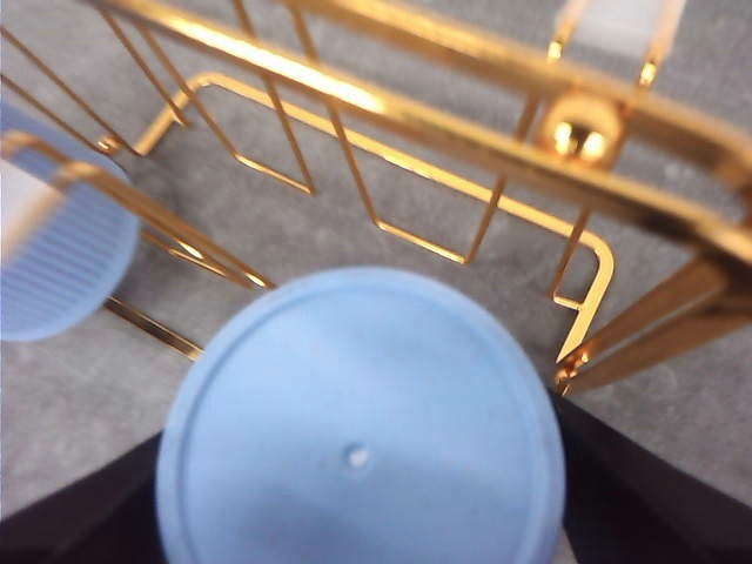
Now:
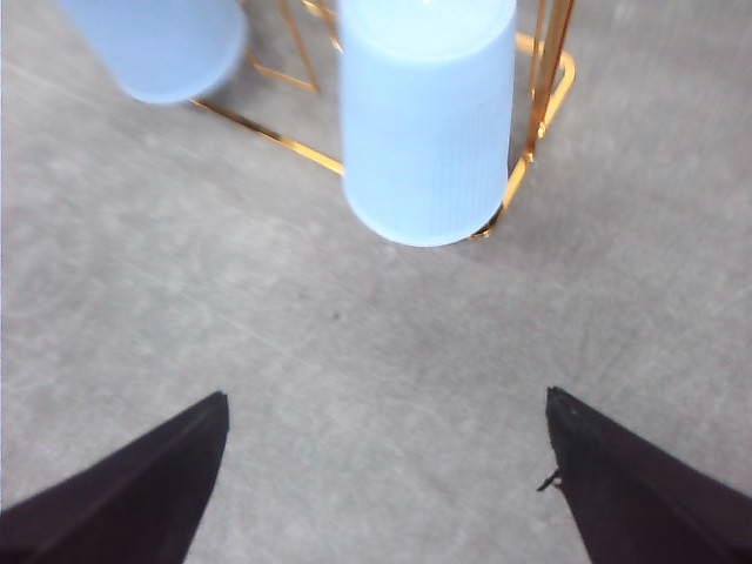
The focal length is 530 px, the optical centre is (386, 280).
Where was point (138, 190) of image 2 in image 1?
[6, 430]
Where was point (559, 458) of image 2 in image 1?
on the gripper
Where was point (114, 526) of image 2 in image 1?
on the gripper
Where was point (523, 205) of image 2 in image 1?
hidden
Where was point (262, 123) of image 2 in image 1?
[177, 330]
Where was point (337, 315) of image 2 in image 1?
out of view
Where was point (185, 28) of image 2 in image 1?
[17, 272]
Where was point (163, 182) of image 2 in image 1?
[40, 419]
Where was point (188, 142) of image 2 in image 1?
[75, 357]
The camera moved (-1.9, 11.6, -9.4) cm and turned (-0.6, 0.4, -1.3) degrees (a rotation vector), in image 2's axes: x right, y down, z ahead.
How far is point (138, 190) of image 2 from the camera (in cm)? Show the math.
Same point in image 1: (6, 430)
Lens distortion: small
With the camera's turn undone = (6, 430) rotated by (0.6, -0.4, 1.3) degrees = (-2, 416)
Parallax in y = 416 - 190 = 226 px
Pixels from centre = 416 - 280 = 136 px
Depth = (focal length · move down - pixels from centre · move ahead) / parallax = (530 · 11.6 - 136 · (-9.4)) / 226 = (6148 - (-1278.4)) / 226 = 7426.4 / 226 = 32.9 cm
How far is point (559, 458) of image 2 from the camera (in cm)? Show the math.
Same point in image 1: it moves with the camera, so can't triangulate
Estimated depth ≈ 11.6 cm
